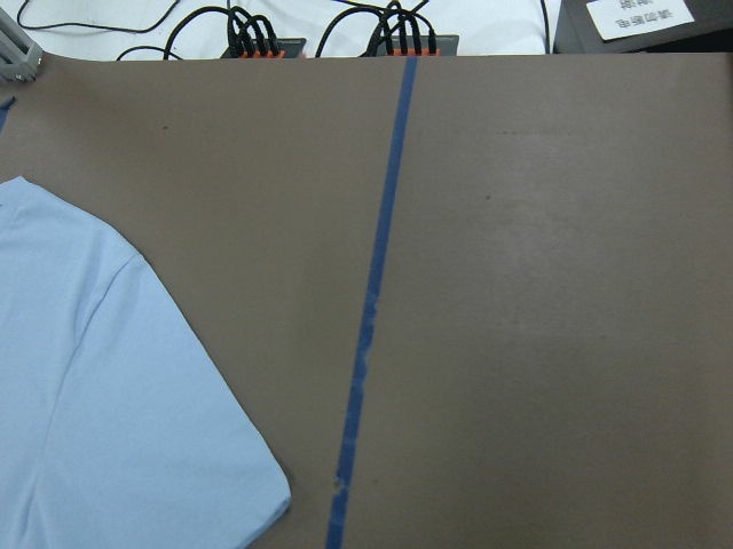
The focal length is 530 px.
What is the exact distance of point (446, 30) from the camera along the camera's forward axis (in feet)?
1.97

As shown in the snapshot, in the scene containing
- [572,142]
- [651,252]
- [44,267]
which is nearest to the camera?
[651,252]

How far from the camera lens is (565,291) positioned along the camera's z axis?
0.36m

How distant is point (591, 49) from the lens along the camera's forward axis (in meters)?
0.48

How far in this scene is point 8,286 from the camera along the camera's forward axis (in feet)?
1.46

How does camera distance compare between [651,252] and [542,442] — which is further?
[651,252]

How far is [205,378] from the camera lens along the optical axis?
15.05 inches

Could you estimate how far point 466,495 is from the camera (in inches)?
12.74

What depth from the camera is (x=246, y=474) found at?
0.35 meters

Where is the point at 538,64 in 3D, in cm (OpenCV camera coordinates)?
(14.1, -17.2, 43.6)

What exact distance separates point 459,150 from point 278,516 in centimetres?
29.5

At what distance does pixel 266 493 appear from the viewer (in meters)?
0.34

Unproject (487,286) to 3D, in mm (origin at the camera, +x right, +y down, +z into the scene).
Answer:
(84, 10, 372)

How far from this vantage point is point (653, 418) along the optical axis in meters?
0.32

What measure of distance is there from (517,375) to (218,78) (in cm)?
37.3

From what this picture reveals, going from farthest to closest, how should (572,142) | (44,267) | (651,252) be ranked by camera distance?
1. (44,267)
2. (572,142)
3. (651,252)

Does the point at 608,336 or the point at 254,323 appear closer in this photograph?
the point at 608,336

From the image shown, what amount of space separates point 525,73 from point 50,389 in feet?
1.47

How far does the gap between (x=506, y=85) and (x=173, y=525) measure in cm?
41.0

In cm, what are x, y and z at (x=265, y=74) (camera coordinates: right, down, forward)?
(-9.4, -18.1, 48.4)

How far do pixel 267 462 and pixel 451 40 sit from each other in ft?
1.50

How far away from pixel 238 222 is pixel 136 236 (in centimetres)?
9.0

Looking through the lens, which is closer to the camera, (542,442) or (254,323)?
(542,442)
